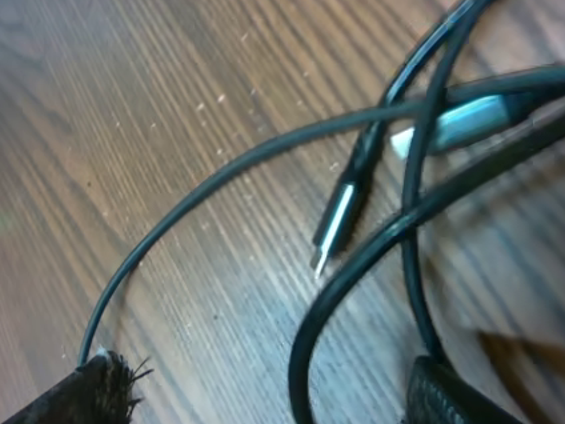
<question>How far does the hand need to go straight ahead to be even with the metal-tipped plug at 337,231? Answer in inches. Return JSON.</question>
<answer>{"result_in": 1.8}</answer>
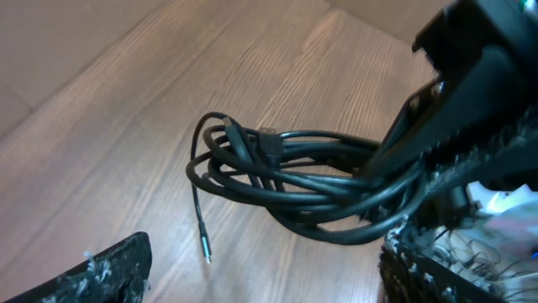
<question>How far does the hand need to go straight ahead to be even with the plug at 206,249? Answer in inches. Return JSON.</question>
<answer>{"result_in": 11.0}</answer>
